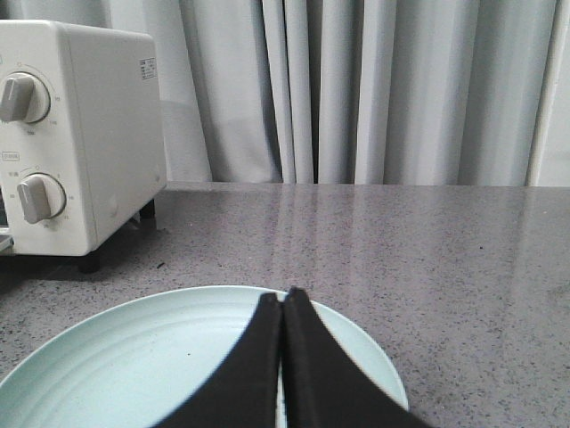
farther of pixel (141, 213) and pixel (281, 166):
Pixel (281, 166)
farther of pixel (283, 337) and pixel (329, 86):
Pixel (329, 86)
farther of pixel (273, 331) and pixel (211, 185):
Pixel (211, 185)
depth at pixel (305, 275):
38.3 centimetres
